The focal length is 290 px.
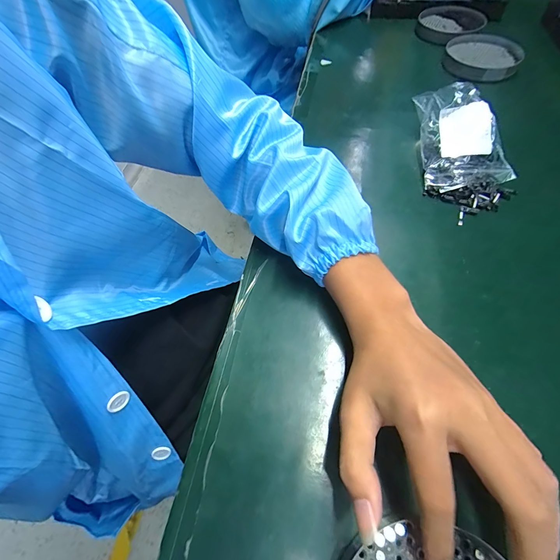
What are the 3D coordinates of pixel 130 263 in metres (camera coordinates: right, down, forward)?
(-0.140, -0.015, 0.269)

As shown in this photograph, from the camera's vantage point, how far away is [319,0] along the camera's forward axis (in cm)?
54.5

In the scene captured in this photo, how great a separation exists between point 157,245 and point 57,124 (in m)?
0.130

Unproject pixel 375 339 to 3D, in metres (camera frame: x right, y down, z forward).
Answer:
(0.067, 0.042, 0.202)

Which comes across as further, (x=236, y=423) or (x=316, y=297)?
(x=316, y=297)

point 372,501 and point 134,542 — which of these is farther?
point 134,542

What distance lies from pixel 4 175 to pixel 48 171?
0.021 metres

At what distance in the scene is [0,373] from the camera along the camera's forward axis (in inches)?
6.84

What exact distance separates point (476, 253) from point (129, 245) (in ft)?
1.072

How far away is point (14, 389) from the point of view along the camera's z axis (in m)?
0.182

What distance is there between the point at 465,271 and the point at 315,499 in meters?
0.235

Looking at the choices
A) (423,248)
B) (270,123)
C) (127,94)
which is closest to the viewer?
(127,94)

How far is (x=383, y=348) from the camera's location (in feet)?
0.639

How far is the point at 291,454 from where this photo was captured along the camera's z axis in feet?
0.677

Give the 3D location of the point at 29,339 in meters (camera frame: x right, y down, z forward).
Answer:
(-0.164, 0.039, 0.188)

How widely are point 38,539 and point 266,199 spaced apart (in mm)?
1121

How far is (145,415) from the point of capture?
0.955ft

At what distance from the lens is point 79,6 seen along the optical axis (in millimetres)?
167

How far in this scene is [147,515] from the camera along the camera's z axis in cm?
79.1

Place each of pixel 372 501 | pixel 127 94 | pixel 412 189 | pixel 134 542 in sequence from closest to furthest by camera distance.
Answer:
pixel 372 501 → pixel 127 94 → pixel 412 189 → pixel 134 542

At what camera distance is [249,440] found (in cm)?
21.1

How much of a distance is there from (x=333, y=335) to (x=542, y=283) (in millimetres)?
198

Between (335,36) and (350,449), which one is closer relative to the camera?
(350,449)
